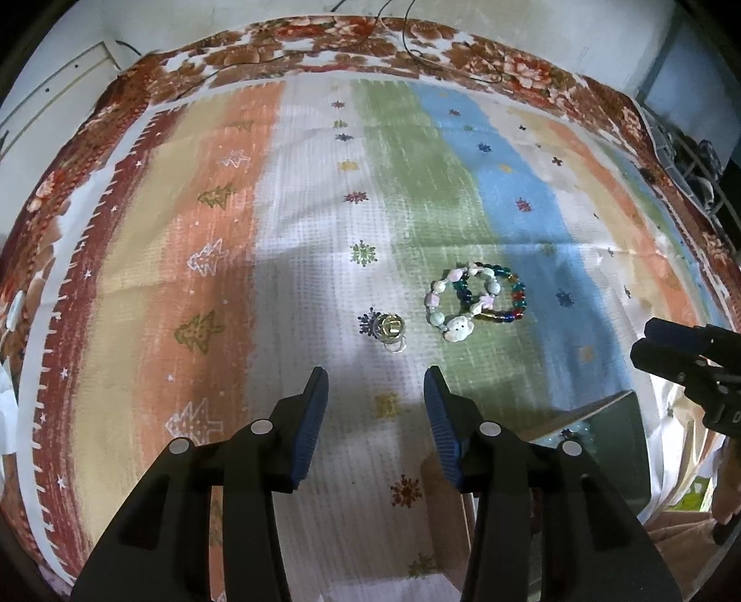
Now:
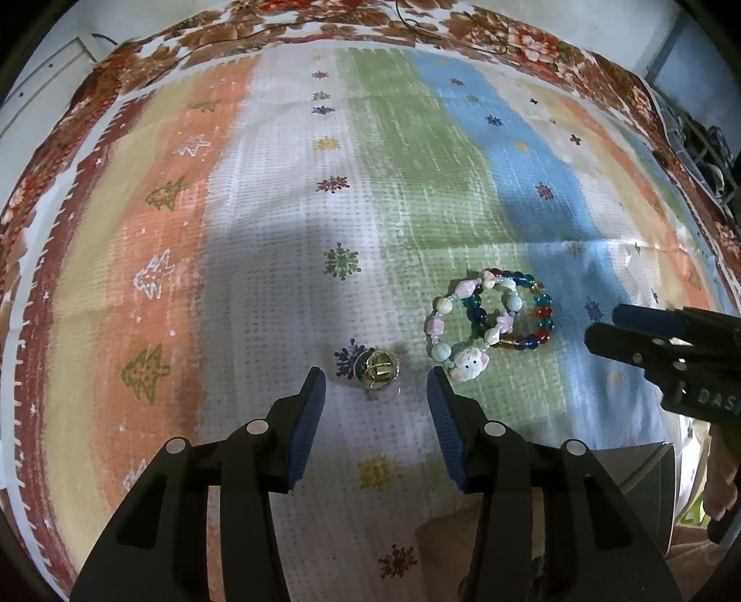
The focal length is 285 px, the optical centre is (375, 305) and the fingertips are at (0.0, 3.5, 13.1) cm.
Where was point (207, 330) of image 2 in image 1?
[257, 299]
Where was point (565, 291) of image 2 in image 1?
[538, 282]
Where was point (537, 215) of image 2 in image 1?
[515, 223]
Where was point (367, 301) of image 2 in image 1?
[382, 281]
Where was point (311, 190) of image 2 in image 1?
[339, 201]
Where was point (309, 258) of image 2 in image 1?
[339, 249]
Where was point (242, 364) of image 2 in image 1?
[287, 323]
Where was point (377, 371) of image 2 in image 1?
[389, 330]
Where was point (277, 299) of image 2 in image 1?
[315, 277]
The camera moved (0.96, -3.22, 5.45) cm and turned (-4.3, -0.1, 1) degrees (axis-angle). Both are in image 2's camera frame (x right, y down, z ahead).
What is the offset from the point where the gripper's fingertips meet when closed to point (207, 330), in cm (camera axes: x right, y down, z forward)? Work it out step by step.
In image 1: (257, 299)
Lens distortion: too large to triangulate
Depth: about 14.2 cm
Right of the camera: about -9.6 cm
Down from the camera: about 1.4 cm
From the fingertips = (right, down, depth) - fingertips = (-9.6, 1.4, 14.2) - (0.0, 3.5, 13.1) = (-9.6, -2.1, 1.1) cm
Would the fingertips close on that exact spot? no
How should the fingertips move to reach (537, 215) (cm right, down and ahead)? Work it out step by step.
In image 1: (515, 223)
Lens distortion: too large to triangulate
Depth: about 20.4 cm
Right of the camera: about 13.7 cm
Down from the camera: about -7.7 cm
From the fingertips = (right, down, depth) - fingertips = (13.7, -7.7, 20.4) - (0.0, 3.5, 13.1) = (13.7, -11.2, 7.3) cm
Would the fingertips close on that exact spot? no
